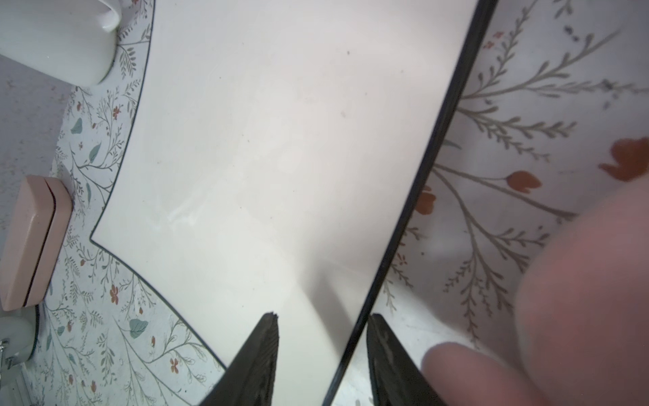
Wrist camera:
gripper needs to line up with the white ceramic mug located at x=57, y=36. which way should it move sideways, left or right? left
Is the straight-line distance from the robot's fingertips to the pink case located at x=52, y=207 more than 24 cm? Yep.
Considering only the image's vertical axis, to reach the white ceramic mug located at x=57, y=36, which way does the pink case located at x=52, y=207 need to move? up
